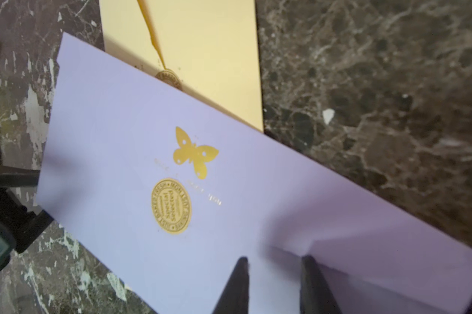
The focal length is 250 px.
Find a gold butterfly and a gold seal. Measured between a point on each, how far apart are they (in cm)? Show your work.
Gold butterfly: pixel (194, 152), depth ≈ 11.7 cm
Gold seal: pixel (172, 206), depth ≈ 12.6 cm
Difference in the image plane ≈ 2.9 cm
Depth difference = 12.6 − 11.7 = 0.9 cm
Total distance = √(difference in the image plane² + depth difference²) = √(2.9² + 0.9²) = 3.0 cm
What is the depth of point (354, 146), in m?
0.09
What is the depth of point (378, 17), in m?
0.08
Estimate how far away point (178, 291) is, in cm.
12.9
